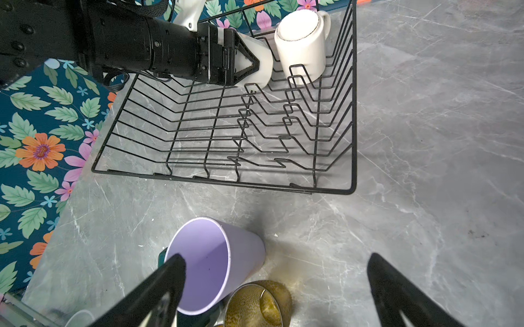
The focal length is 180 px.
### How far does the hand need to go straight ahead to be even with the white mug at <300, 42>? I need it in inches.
About 10.5 inches.

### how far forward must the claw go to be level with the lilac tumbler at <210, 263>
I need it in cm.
About 11.1 centimetres.

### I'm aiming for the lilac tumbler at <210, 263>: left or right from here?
Left.

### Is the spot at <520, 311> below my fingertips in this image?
Yes.

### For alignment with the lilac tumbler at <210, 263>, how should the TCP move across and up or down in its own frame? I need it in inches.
3.5 inches left and 6.2 inches down.

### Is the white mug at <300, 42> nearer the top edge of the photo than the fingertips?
Yes.

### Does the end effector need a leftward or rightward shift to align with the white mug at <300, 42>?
Right.

